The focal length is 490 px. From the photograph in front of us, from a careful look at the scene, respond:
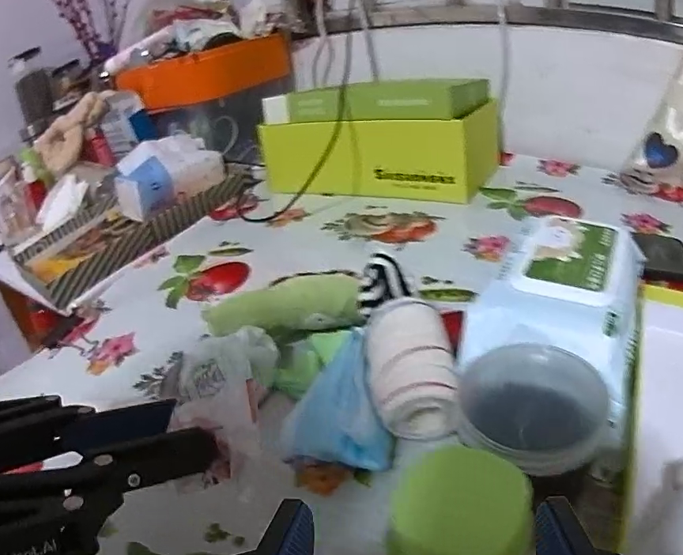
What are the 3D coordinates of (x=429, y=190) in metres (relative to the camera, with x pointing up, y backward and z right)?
(0.099, -0.533, 0.095)

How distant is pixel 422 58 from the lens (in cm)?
65.3

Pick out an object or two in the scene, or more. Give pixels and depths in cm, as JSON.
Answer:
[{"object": "phone", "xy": [668, 257], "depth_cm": 36.5}, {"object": "orange box", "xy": [209, 67], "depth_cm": 65.1}, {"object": "lime box", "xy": [383, 154], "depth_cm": 53.8}, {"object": "dark round tub", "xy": [530, 407], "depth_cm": 19.1}, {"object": "green lidded jar", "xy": [462, 534], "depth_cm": 14.3}]

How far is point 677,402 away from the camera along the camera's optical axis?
0.768 feet

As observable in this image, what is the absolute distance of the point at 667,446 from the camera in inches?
8.29

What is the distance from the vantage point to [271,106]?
1.914 feet

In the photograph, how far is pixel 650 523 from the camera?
0.511 ft

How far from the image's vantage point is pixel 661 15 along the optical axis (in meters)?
0.437

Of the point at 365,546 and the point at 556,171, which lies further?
the point at 556,171

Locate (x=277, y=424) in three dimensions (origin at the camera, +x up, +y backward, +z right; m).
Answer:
(-0.087, -0.285, -0.040)

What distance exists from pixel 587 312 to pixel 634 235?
0.235 m

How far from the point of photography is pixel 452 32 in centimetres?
60.9

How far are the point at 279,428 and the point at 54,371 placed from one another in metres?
0.256

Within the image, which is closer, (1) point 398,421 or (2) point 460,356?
(1) point 398,421

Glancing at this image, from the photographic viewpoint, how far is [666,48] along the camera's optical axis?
445 millimetres

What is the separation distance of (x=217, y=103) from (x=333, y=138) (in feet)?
0.889

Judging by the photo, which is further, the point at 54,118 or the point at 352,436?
the point at 54,118

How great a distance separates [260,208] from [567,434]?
0.492 metres
